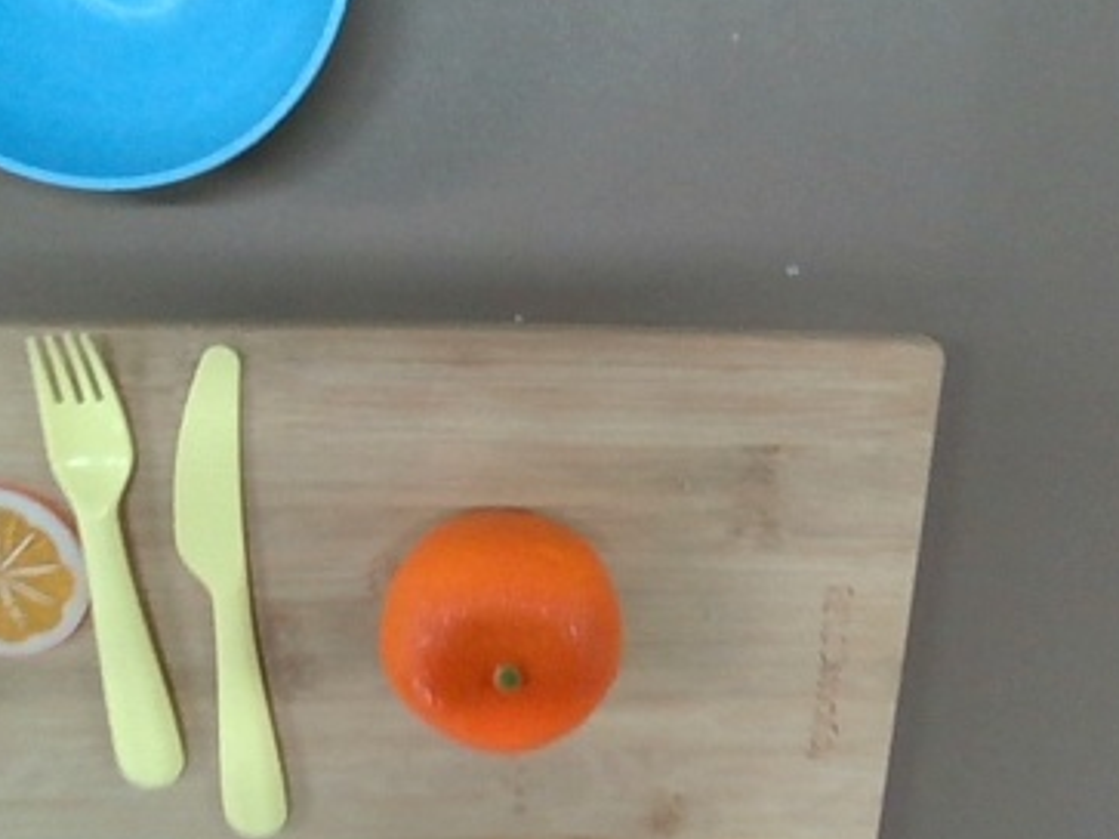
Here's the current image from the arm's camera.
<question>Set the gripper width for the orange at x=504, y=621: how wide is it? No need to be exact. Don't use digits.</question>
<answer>seven centimetres</answer>
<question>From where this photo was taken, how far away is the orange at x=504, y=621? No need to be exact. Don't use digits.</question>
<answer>thirty-five centimetres</answer>
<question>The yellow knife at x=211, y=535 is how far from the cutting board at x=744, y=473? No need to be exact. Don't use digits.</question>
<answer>seventeen centimetres</answer>
